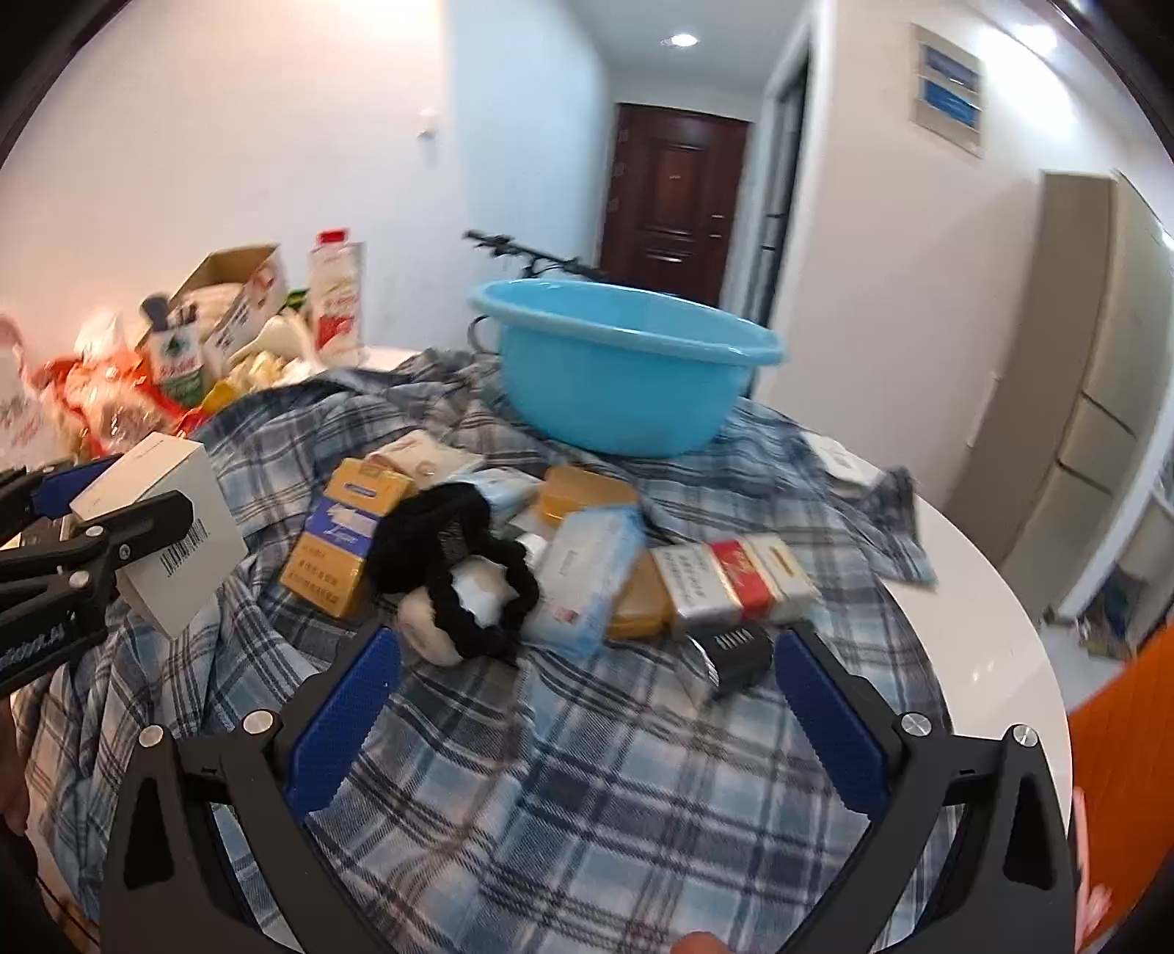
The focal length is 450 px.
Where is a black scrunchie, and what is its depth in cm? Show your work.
Location: (438, 528)
Endpoints: (392, 511), (525, 617)
Apparent size = √((525 - 392)² + (617 - 511)²) = 170 px
Physical size ≈ 7.9 cm
Distance = focal length × physical size / apparent size = 450 × 7.9 / 170 = 20.9 cm
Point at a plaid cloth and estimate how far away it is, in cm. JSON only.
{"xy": [548, 803], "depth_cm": 15.2}
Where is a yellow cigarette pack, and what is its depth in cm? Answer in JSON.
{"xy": [323, 568], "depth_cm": 20.6}
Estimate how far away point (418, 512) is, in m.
0.195
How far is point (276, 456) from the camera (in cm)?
27.7
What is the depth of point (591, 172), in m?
2.754
